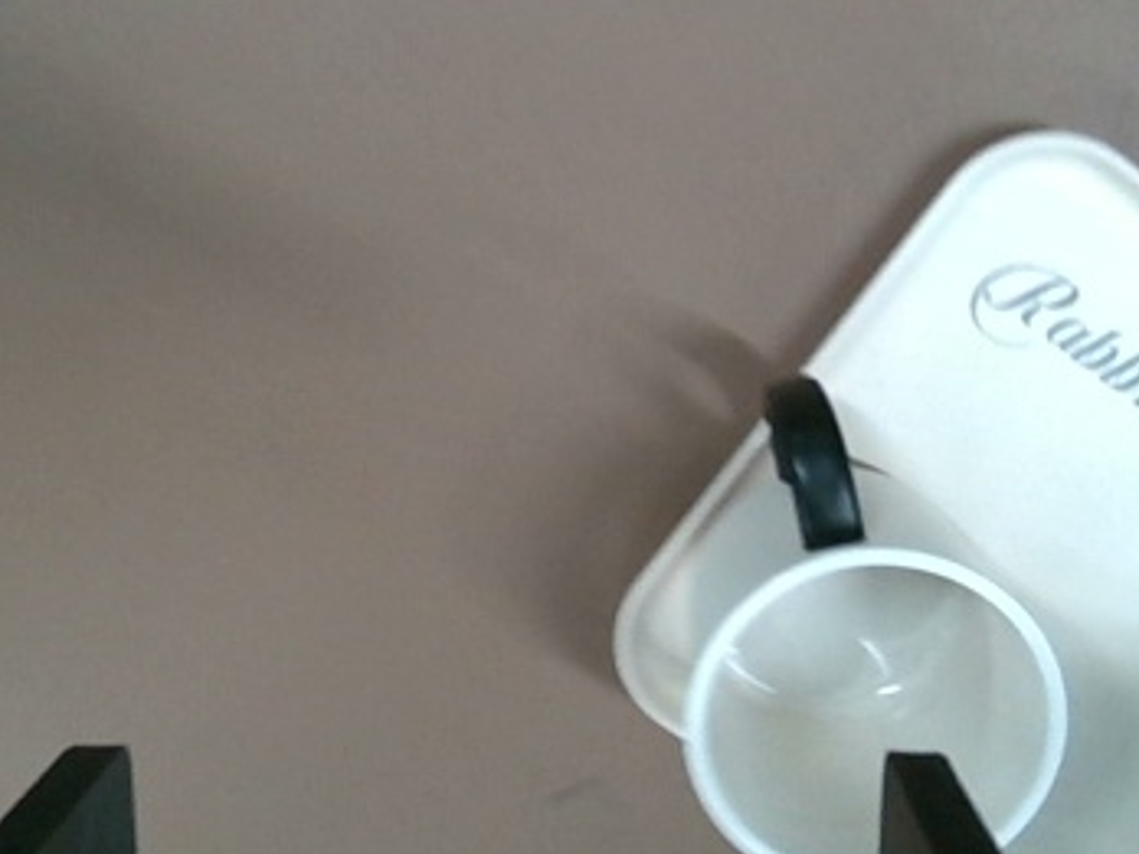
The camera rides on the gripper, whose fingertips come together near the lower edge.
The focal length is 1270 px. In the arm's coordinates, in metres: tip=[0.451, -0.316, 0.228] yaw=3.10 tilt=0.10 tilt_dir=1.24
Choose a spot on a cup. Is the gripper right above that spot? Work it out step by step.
Cup: at (872, 652)
Going straight down, the gripper lands at: (574, 407)
Error right in the picture ≈ 0.092 m
Error up in the picture ≈ -0.080 m
Picture right, in the arm's axes = (cos(yaw), sin(yaw)) = (cos(3.10), sin(3.10)) = (-0.999, 0.042)
Picture up, in the arm's axes = (-sin(yaw), cos(yaw)) = (-0.042, -0.999)
Move = error right × picture right + error up × picture up = 0.092 × (-0.999, 0.042) + (-0.080) × (-0.042, -0.999) = (-0.089, 0.084) m
New position = tip + move = (0.451, -0.316) + (-0.089, 0.084) = (0.362, -0.232) m
Length of the move = √((-0.089)² + 0.084²) = 0.122 m
Lined up (within 0.02 m)? 0.122 ≥ 0.02, so no
